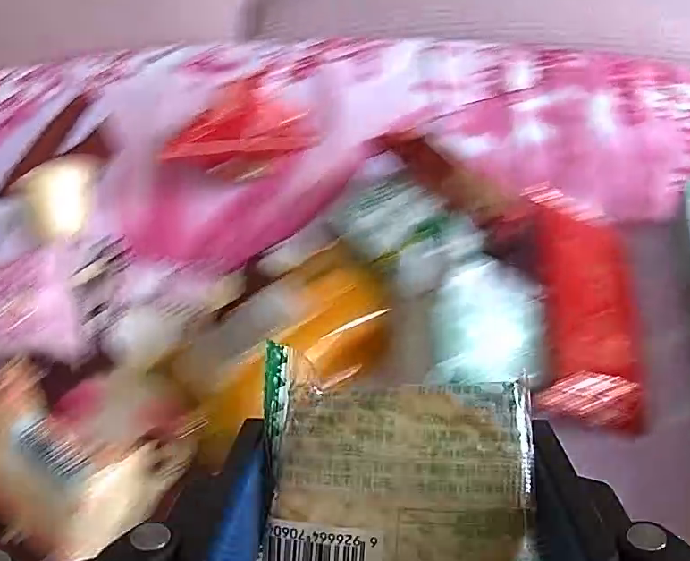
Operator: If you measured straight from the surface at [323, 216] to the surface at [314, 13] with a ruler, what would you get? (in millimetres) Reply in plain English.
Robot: Measured point to point, the surface at [323, 216] and the surface at [314, 13] are 251 mm apart.
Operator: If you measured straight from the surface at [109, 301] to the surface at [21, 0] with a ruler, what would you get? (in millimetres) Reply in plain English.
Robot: Measured point to point, the surface at [109, 301] and the surface at [21, 0] are 511 mm apart.
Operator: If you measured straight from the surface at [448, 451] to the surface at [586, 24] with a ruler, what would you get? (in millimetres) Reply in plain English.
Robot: Measured point to point, the surface at [448, 451] and the surface at [586, 24] are 415 mm apart.
